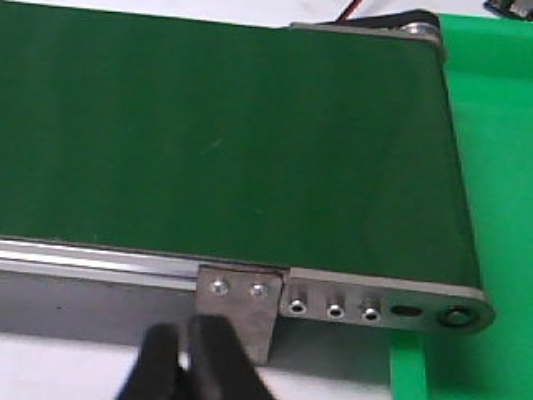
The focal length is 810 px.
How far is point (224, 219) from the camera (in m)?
0.323
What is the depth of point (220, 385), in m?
0.093
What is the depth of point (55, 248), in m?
0.314
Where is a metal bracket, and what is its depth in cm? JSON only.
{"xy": [241, 296], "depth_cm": 31.8}
